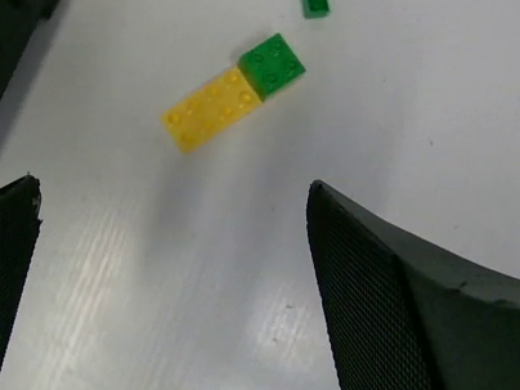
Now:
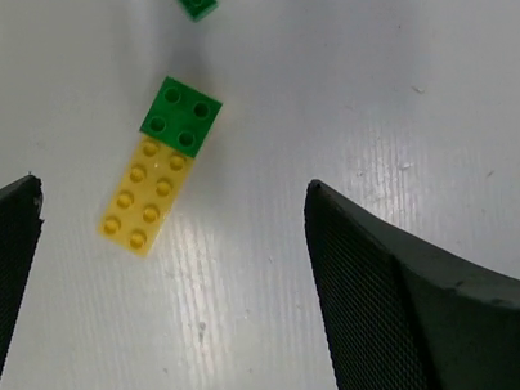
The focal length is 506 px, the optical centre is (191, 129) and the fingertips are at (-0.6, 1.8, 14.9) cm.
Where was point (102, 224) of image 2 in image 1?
[168, 114]
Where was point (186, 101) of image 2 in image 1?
[282, 55]
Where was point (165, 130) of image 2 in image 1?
[258, 65]
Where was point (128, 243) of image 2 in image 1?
[179, 137]
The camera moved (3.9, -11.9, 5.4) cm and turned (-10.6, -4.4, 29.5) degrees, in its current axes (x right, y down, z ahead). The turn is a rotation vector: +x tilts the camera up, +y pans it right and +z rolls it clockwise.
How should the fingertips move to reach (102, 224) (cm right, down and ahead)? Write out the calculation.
In image 1: (168, 114)
Lens distortion: small
Without the rotation = (168, 114) rotated by (10.6, 4.4, -29.5) degrees = (177, 27)
Shift in y = 27 - 224 = -197 px
Pixels from centre = 27 - 129 = -102 px
Depth = (focal length * move down - pixels from centre * move ahead) / shift = (506 * (-11.9) - (-102) * 5.4) / (-197) = (-6021.4 - (-550.8)) / (-197) = -5470.6 / (-197) = 27.8 cm
Right of the camera = (x - centre x) * depth / focal length = (102 - 191) * 27.8 / 506 = -4.9 cm
Down from the camera = (y - centre y) * depth / focal length = (224 - 129) * 27.8 / 506 = 5.2 cm
From the fingertips = (right, down, depth) - fingertips = (-4.9, 5.2, 27.8) - (-0.6, 1.8, 14.9) = (-4.3, 3.4, 12.9) cm
Between the fingers? no
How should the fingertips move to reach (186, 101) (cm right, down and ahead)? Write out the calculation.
In image 1: (282, 55)
Lens distortion: small
Without the rotation = (282, 55) rotated by (10.6, 4.4, -29.5) degrees = (250, -91)
Shift in y = -91 - 101 = -192 px
Pixels from centre = -91 - 129 = -220 px
Depth = (focal length * move down - pixels from centre * move ahead) / shift = (506 * (-11.9) - (-220) * 5.4) / (-192) = (-6021.4 - (-1188)) / (-192) = -4833.4 / (-192) = 25.2 cm
Right of the camera = (x - centre x) * depth / focal length = (186 - 191) * 25.2 / 506 = -0.2 cm
Down from the camera = (y - centre y) * depth / focal length = (101 - 129) * 25.2 / 506 = -1.4 cm
From the fingertips = (right, down, depth) - fingertips = (-0.2, -1.4, 25.2) - (-0.6, 1.8, 14.9) = (0.4, -3.2, 10.3) cm
Between the fingers? no
